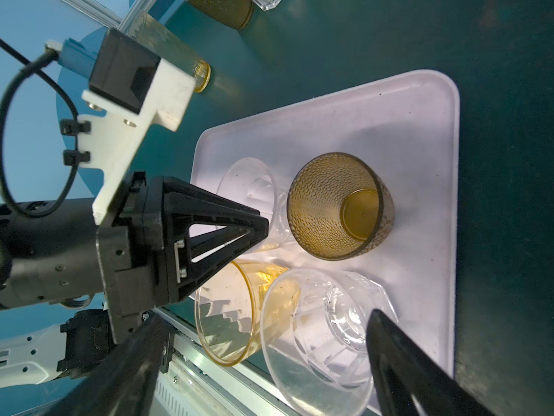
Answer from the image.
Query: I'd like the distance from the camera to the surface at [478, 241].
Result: I'd say 187 mm.
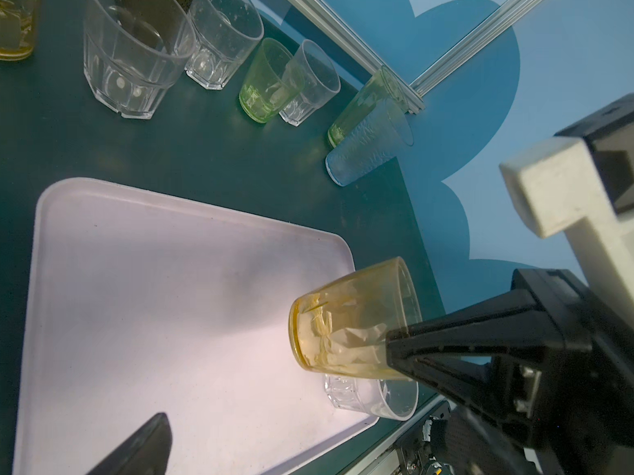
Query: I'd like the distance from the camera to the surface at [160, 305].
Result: I'd say 238 mm.
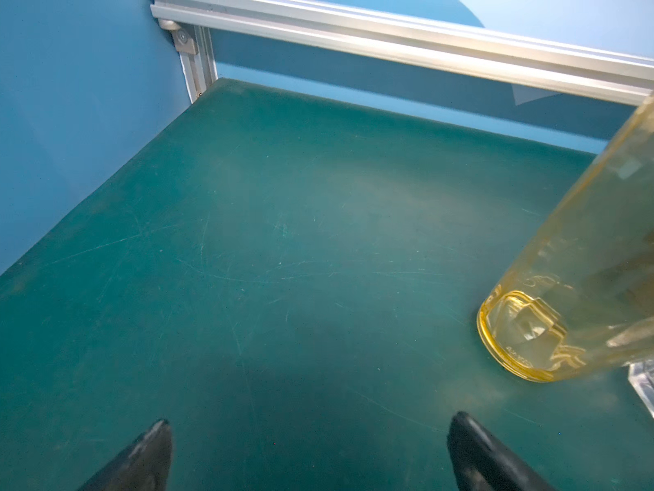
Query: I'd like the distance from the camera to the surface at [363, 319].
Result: I'd say 185 mm.
